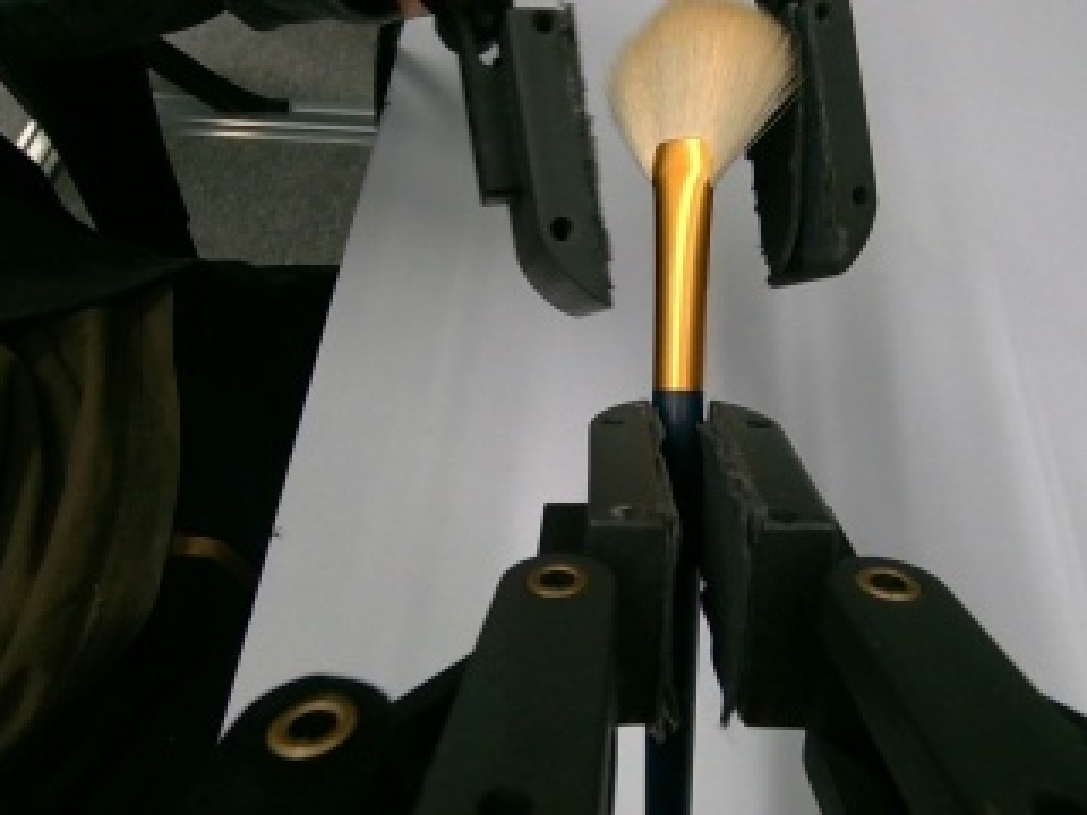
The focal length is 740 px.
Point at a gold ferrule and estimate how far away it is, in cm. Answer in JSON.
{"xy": [681, 157], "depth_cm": 8.7}
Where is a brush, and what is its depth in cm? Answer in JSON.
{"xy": [701, 83], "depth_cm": 8.7}
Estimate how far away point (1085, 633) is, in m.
0.22
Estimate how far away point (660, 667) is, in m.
0.07
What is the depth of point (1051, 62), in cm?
35.6
